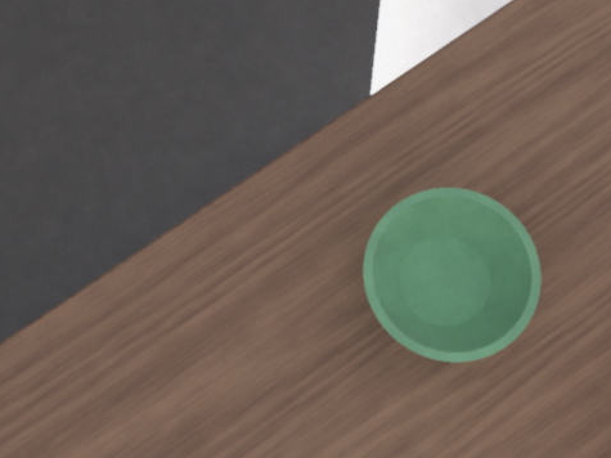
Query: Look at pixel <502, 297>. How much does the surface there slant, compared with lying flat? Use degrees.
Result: 51
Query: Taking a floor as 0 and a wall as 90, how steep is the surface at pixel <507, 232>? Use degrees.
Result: 68
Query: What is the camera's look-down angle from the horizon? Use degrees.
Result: 77
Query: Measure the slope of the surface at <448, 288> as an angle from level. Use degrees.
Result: 0
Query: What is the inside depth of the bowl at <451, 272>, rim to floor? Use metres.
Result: 0.024
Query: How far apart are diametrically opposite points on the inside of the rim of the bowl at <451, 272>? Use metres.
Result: 0.073
